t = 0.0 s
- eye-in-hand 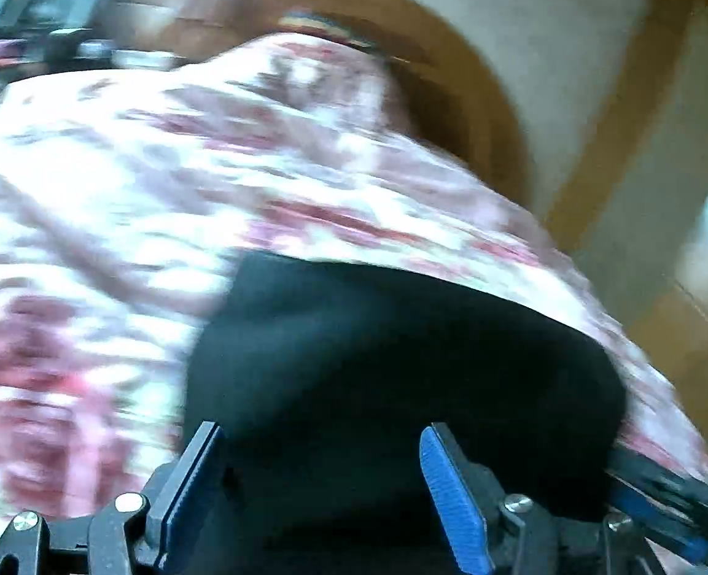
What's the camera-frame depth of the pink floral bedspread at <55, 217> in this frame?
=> 0.7 feet
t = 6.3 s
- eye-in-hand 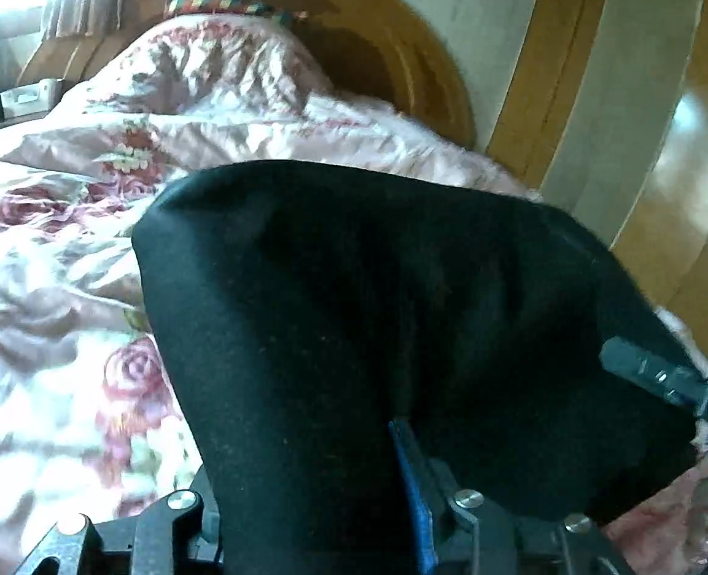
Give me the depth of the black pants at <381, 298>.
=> 0.6 feet
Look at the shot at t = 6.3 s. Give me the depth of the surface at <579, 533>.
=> 0.2 feet
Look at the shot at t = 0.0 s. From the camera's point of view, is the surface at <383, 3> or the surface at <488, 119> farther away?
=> the surface at <488, 119>
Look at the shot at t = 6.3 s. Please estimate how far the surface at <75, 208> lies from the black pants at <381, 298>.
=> 1.1 feet
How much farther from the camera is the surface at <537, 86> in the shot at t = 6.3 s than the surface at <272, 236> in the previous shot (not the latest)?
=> 4.2 feet
